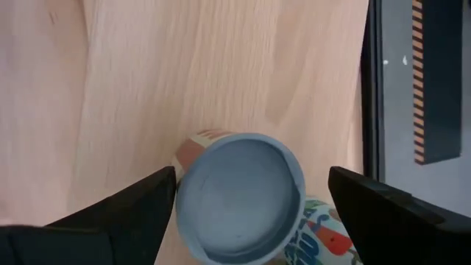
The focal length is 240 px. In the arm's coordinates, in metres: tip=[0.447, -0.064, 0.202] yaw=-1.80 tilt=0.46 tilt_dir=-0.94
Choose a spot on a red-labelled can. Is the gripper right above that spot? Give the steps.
Red-labelled can: at (239, 195)
Where the gripper would land: (249, 171)
Gap right in the picture ≈ -0.005 m
Gap up in the picture ≈ -0.011 m
Picture right, in the arm's axes = (cos(yaw), sin(yaw)) = (cos(-1.80), sin(-1.80)) = (-0.227, -0.974)
Picture up, in the arm's axes = (-sin(yaw), cos(yaw)) = (0.974, -0.227)
Move = gap right × picture right + gap up × picture up = -0.005 × (-0.227, -0.974) + (-0.011) × (0.974, -0.227) = (-0.010, 0.007) m
New position = tip + move = (0.447, -0.064) + (-0.010, 0.007) = (0.437, -0.057) m
Distance to move = √((-0.010)² + 0.007²) = 0.012 m
Lined up (within 0.02 m)? 0.012 < 0.02, so yes
